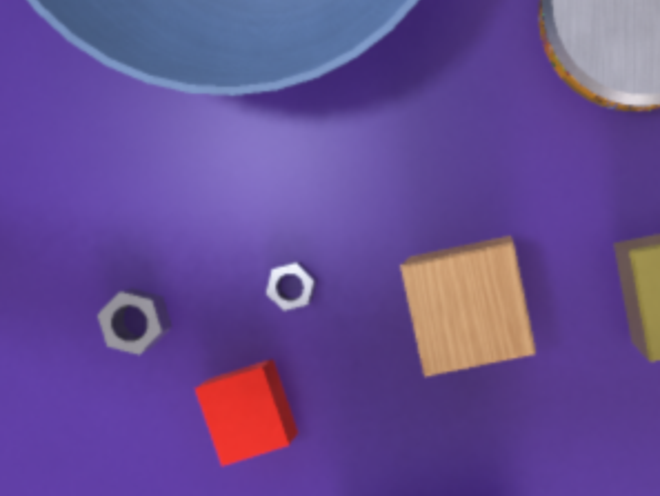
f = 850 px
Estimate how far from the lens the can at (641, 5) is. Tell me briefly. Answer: Maybe 0.335 m.
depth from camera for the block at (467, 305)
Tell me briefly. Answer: That's 0.345 m.
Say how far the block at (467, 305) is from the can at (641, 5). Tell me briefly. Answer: Estimated: 0.143 m.
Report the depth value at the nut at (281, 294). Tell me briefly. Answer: Roughly 0.402 m from the viewpoint.
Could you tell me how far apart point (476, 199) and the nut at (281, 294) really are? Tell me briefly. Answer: That's roughly 0.100 m.
